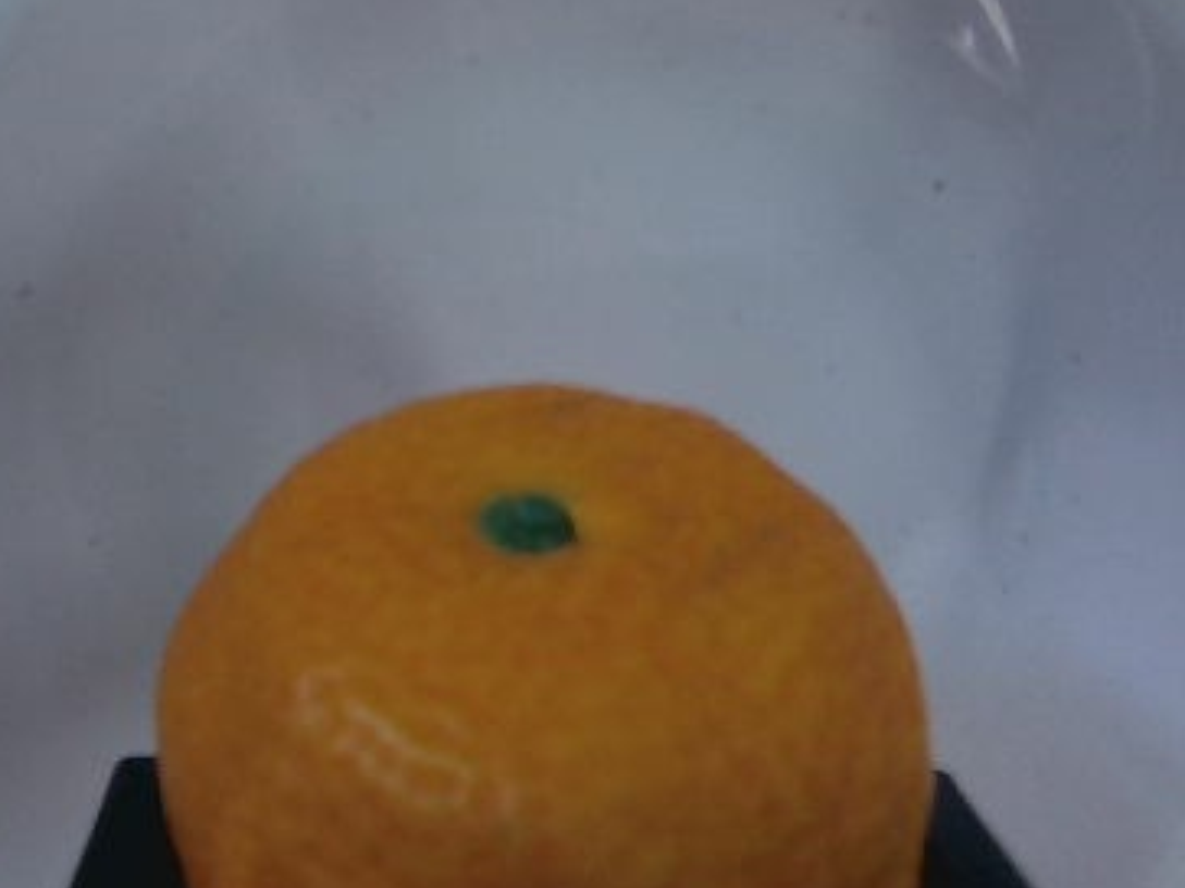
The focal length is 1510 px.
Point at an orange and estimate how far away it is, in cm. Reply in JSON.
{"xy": [546, 765], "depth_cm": 10.9}
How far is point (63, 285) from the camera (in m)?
0.178
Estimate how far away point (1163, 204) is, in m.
0.166
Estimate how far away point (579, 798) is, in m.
0.109
